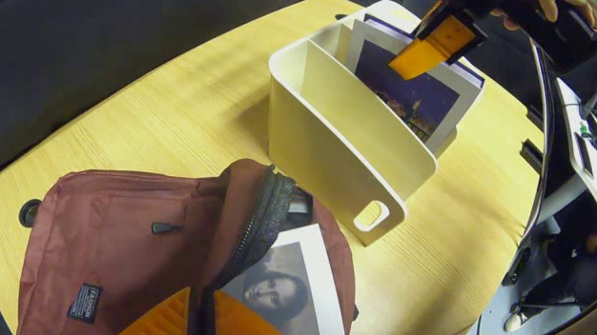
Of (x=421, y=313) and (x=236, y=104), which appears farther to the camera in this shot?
(x=236, y=104)

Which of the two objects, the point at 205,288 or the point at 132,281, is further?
the point at 132,281

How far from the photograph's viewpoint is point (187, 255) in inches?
10.87

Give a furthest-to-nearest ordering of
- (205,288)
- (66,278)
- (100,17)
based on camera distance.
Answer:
(100,17), (66,278), (205,288)

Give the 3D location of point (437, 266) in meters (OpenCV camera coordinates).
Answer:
(0.213, 0.151, 0.391)

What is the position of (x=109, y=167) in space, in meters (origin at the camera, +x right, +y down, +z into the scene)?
(-0.274, -0.002, 0.383)

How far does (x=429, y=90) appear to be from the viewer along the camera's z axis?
298 millimetres

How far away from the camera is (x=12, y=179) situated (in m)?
0.32

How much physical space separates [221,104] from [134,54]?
172 mm

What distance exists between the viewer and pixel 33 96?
0.28 m

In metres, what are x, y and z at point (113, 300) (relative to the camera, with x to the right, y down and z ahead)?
(-0.168, 0.150, 0.228)

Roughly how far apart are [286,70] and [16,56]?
32.7 cm

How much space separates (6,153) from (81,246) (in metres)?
0.26

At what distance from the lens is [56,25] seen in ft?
0.78

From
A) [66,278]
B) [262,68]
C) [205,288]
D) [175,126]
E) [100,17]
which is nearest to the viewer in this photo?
[205,288]

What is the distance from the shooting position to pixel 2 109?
0.25 m

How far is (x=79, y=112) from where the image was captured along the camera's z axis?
0.39m

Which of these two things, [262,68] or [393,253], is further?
[262,68]

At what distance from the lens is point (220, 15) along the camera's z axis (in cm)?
49.5

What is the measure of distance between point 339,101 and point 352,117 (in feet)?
0.09

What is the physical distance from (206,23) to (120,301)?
0.52 m

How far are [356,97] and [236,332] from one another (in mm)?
310

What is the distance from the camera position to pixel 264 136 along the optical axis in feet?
1.54
